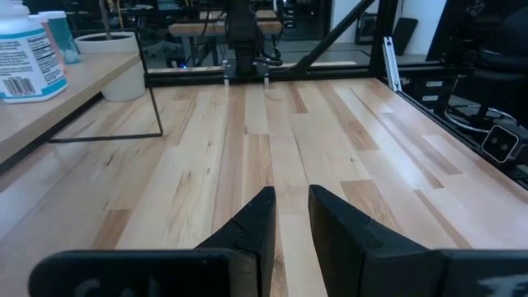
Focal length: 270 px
Estimate the sideways and vertical offset of the white bottle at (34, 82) from the gripper's line of sight.
Answer: 21.5 centimetres left; 3.3 centimetres up
30 centimetres forward along the gripper axis — would that still leave it short of the white bottle?
Answer: nope
